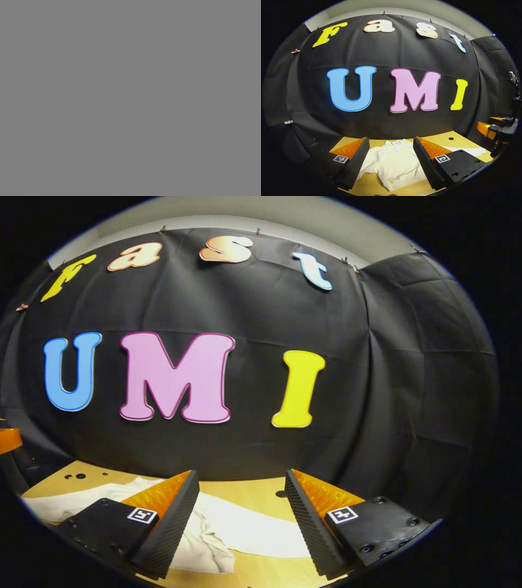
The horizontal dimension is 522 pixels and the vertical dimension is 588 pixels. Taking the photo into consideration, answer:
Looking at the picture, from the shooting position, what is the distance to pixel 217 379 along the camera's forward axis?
20.54 inches

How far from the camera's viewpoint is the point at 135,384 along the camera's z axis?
429mm

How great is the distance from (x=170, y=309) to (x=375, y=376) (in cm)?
88.1

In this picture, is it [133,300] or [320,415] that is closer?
[133,300]

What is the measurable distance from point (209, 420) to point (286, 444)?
32.1 centimetres

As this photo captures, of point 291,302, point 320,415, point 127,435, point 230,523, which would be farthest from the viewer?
point 320,415

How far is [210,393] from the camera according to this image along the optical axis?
518 mm

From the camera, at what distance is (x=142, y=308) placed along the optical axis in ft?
1.39

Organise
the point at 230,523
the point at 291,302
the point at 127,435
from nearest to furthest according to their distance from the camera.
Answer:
the point at 230,523
the point at 127,435
the point at 291,302

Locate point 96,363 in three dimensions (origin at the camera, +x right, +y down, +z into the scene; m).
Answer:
(-0.546, -0.118, 0.382)

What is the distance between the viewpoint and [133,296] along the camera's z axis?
15.96 inches

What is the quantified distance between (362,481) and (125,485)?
98.5 cm

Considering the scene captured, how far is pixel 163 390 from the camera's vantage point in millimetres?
464

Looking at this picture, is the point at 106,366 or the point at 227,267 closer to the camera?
the point at 106,366

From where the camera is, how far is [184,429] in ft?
1.69

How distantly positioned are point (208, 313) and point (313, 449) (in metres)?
0.73

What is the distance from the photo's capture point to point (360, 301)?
0.72m

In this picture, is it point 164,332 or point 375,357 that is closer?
point 164,332

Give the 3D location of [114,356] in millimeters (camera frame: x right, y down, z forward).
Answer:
(-467, -140, 407)

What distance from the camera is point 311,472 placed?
28.63 inches

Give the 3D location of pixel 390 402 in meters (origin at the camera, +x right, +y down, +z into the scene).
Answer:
(0.569, 0.046, 0.609)

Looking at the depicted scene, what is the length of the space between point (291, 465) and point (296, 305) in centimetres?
74.8

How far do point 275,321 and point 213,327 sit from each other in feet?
0.72
